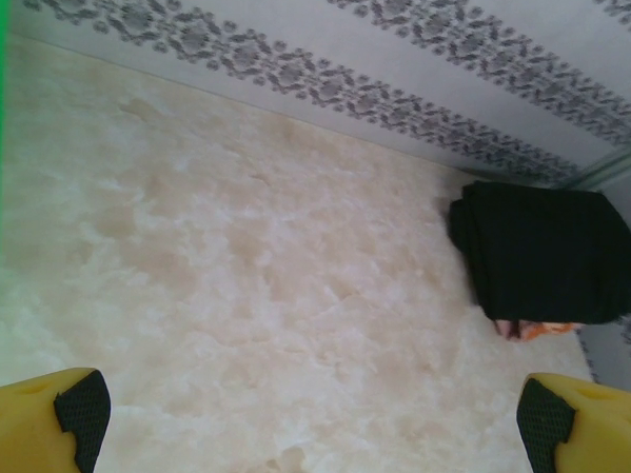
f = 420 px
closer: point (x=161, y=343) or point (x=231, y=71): Point (x=161, y=343)
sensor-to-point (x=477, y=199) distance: 62 centimetres
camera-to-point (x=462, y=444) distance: 49 centimetres
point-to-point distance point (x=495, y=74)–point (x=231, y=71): 35 centimetres
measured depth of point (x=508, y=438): 54 centimetres
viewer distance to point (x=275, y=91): 53 centimetres
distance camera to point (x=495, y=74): 56 centimetres
